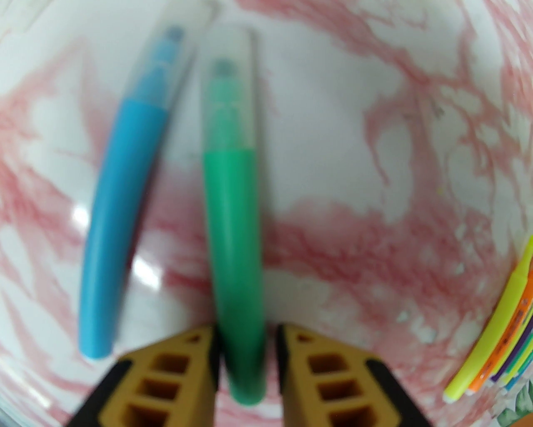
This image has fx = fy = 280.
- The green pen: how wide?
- 1.5 cm.
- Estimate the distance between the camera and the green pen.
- 7.4 cm.
